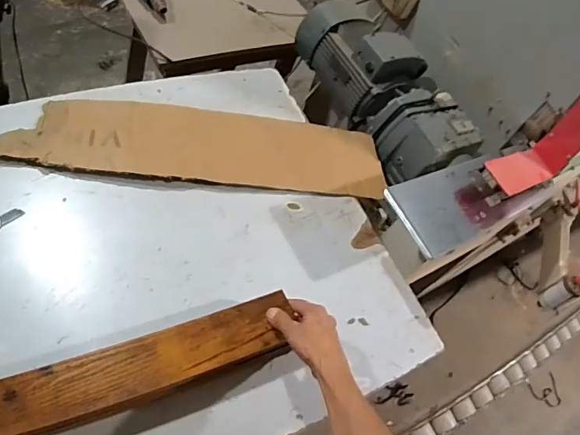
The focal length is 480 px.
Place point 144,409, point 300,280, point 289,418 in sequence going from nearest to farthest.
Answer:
1. point 144,409
2. point 289,418
3. point 300,280

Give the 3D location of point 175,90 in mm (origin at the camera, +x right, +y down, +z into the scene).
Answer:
(-232, -252, 920)

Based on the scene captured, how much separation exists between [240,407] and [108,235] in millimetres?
323

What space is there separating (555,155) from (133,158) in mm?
884

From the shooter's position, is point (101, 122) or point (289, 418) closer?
point (289, 418)

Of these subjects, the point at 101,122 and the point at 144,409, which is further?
the point at 101,122

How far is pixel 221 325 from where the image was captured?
63.3cm

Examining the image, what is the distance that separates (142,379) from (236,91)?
0.62 metres

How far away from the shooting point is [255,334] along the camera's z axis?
2.128 ft

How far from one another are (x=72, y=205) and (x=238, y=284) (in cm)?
29.7

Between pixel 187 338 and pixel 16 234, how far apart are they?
1.039 feet

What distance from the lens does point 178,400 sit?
24.30 inches

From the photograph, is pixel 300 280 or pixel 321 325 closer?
pixel 321 325

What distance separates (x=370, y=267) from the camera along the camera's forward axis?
845mm

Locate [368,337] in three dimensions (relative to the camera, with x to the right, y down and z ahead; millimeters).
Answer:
(127, 198, 768)

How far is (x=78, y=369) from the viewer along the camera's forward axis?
1.737ft

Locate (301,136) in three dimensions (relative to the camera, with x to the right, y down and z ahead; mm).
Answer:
(22, -162, 950)

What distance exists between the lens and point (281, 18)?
4.648 ft

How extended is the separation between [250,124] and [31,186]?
0.42 m

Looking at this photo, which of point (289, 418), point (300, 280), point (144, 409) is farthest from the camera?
point (300, 280)

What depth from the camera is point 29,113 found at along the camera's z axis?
77.0cm

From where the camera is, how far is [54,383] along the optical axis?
0.51 m

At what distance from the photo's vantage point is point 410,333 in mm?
799
